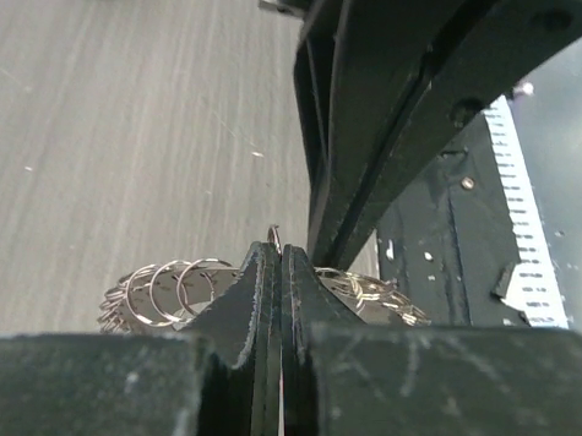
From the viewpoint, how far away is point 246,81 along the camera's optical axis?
1.473ft

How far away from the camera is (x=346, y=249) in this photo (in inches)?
6.38

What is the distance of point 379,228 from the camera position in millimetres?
371

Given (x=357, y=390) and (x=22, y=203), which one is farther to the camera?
(x=22, y=203)

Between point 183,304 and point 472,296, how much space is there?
0.24 metres

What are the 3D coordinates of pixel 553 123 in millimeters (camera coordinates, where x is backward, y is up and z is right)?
(-419, 84, 232)

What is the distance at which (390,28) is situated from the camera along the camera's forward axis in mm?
100

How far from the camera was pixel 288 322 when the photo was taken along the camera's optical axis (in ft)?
0.29

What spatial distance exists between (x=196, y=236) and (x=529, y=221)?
0.26m

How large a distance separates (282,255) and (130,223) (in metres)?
0.27

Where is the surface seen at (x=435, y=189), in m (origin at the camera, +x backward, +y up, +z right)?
(-0.387, 0.023, 0.116)

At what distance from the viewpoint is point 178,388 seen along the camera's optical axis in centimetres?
3.3

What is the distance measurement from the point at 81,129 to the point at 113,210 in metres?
0.10

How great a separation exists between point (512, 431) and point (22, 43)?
56.5 centimetres

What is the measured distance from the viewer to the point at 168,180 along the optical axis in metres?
0.40

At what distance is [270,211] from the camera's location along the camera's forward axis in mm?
380

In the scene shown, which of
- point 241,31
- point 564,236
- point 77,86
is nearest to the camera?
point 564,236

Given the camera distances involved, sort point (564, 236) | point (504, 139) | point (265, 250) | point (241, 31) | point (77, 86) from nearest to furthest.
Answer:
point (265, 250) → point (564, 236) → point (504, 139) → point (77, 86) → point (241, 31)

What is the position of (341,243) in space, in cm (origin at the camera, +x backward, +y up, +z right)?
(-16.2, -0.8, 1.7)

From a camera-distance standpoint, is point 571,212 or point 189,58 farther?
point 189,58

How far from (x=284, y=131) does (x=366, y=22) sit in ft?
1.06

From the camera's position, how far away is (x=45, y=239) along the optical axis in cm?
37.0
